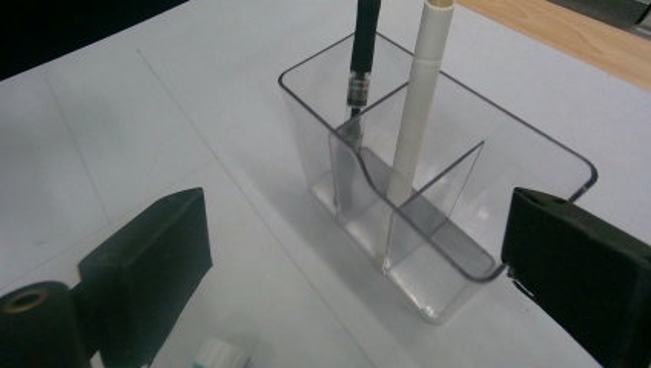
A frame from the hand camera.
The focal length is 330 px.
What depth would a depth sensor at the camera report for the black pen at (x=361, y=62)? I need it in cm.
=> 17.5 centimeters, roughly.
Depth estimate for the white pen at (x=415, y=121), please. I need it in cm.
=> 15.9 centimeters from the camera.
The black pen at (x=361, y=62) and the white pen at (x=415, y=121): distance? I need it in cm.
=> Roughly 4.5 centimeters.
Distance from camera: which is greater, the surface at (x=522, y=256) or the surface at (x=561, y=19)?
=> The surface at (x=561, y=19).
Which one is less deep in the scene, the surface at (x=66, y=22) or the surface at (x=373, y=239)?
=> The surface at (x=373, y=239) is closer.
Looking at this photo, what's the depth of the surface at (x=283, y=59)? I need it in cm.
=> The depth is 33.2 centimeters.
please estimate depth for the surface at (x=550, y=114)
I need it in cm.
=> That's 26.3 centimeters.
